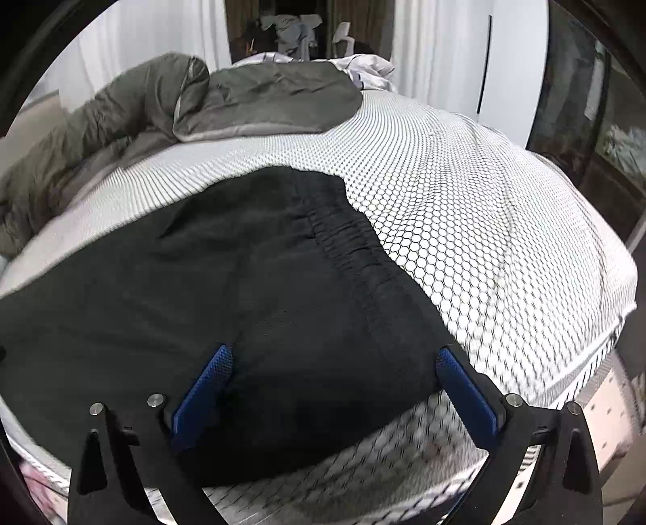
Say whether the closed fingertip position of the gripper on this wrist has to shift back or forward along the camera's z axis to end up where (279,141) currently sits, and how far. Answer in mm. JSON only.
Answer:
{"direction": "forward", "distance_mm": 234}

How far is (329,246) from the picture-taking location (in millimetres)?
178

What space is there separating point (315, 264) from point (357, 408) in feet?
0.319

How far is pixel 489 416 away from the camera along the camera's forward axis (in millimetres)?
61

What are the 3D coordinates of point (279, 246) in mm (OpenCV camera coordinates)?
(-36, -23, 179)

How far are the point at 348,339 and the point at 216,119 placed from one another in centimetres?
67.3

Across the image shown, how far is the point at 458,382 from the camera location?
9.1 centimetres

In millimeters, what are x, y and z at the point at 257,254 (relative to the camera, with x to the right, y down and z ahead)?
(-51, -17, 175)

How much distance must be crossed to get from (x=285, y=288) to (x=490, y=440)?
0.455 ft

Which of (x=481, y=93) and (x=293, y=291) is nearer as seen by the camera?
(x=293, y=291)

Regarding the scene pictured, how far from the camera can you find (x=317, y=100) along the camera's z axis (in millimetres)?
458

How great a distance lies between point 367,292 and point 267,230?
92 millimetres

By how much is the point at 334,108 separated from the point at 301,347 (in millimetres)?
510

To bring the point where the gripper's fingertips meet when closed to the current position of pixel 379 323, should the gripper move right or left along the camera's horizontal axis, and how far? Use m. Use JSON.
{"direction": "right", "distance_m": 0.029}

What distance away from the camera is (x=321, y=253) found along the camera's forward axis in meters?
0.174

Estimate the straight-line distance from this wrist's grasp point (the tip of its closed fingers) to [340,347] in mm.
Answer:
6

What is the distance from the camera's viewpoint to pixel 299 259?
0.172m

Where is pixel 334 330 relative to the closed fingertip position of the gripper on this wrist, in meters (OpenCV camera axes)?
(0.002, -0.007, 0.008)

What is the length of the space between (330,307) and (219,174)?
256mm

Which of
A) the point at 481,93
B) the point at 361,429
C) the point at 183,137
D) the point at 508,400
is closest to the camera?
the point at 508,400

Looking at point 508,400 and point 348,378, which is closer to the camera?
point 508,400

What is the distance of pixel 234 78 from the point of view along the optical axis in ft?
1.733

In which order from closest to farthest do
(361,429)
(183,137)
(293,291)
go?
(361,429)
(293,291)
(183,137)

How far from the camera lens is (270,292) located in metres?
0.156

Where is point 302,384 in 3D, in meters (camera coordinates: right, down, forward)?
(-0.013, 0.054, 0.117)

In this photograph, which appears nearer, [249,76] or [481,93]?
[249,76]

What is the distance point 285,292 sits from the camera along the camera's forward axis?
156 millimetres
